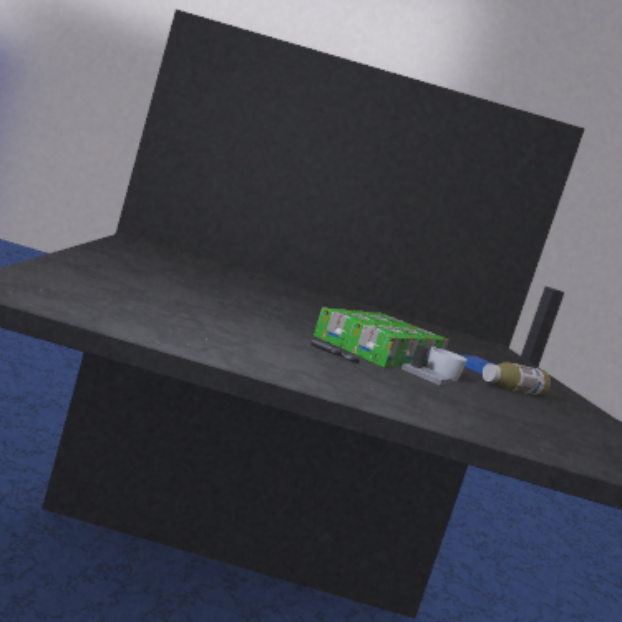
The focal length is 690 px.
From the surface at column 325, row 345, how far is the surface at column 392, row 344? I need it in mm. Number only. 104
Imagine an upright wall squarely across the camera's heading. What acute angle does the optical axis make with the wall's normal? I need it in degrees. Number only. 9
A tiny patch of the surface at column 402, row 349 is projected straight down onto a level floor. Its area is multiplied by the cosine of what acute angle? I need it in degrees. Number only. 90
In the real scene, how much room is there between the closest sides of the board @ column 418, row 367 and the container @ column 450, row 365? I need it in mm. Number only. 13
